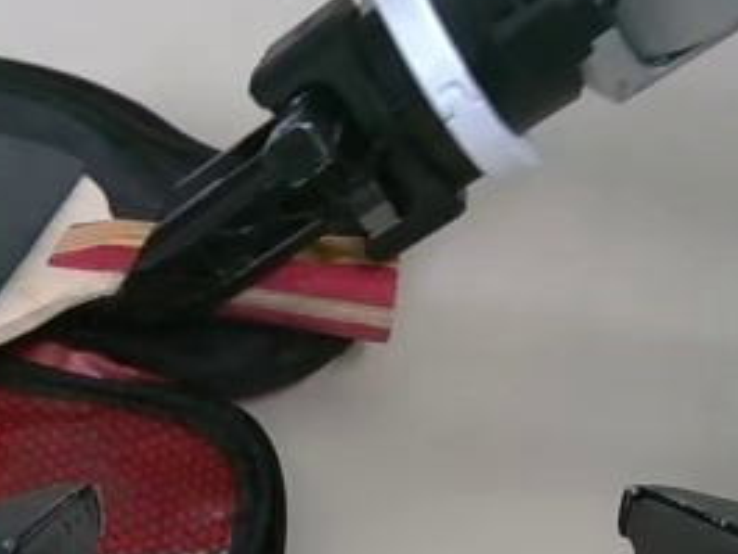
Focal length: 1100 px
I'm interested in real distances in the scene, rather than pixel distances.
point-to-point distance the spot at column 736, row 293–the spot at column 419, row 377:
10.8 cm.
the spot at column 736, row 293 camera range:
35.8 cm.
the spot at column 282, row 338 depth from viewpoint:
31.4 cm.
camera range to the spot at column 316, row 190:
27.8 cm.
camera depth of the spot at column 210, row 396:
30.2 cm.
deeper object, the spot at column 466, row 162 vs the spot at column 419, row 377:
The spot at column 419, row 377.
